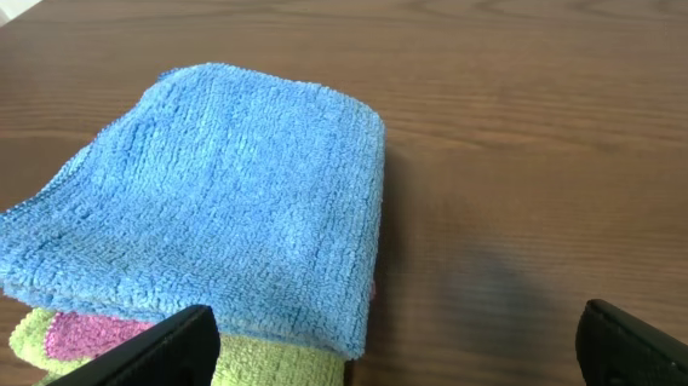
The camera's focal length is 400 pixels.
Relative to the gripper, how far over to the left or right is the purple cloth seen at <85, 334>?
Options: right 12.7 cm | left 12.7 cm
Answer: left 12.7 cm
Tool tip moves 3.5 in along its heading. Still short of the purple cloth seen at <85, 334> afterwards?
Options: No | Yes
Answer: No
